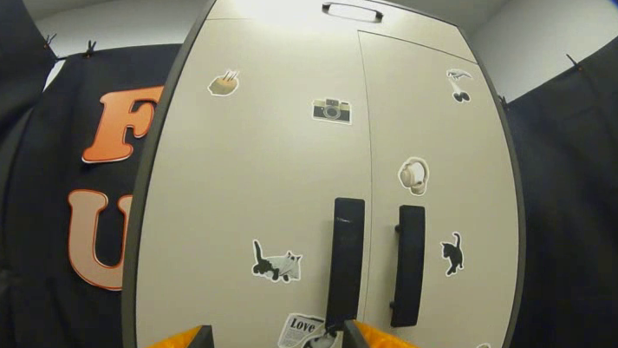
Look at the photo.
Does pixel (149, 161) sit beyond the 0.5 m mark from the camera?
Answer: No.
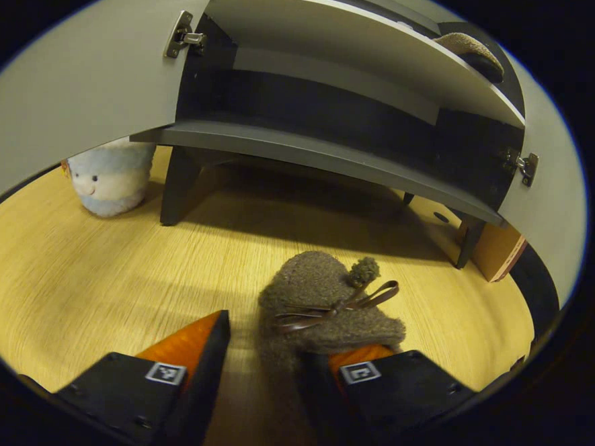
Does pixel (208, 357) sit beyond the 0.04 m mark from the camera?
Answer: Yes.
